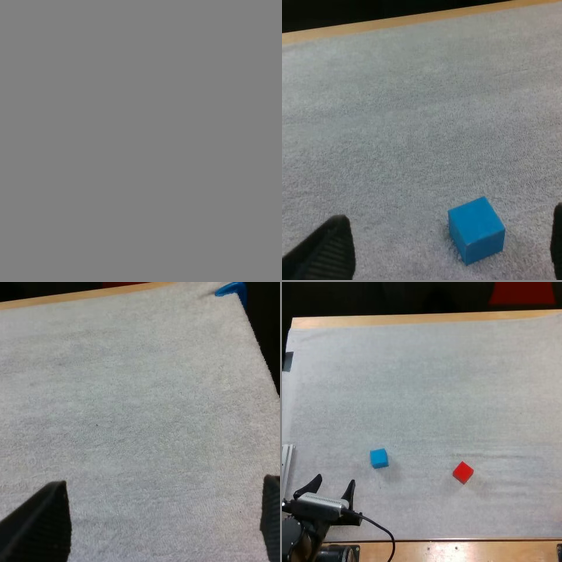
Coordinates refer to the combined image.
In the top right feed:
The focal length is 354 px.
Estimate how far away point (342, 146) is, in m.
0.340
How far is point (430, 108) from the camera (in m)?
0.368
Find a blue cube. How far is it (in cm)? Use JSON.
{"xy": [477, 230], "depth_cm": 22.8}
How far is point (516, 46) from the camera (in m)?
0.435
